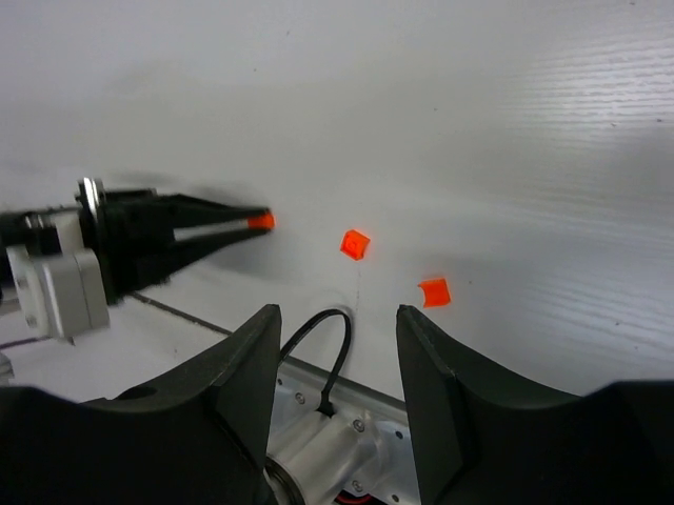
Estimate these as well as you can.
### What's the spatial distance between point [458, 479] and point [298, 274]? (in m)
Around 0.27 m

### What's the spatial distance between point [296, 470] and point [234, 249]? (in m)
Around 0.19 m

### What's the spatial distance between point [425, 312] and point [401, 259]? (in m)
Around 0.04 m

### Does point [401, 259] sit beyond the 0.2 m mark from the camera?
Yes

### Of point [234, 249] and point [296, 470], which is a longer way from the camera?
Point [234, 249]

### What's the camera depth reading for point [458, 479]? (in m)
Around 0.07 m

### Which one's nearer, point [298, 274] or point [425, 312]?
Point [425, 312]

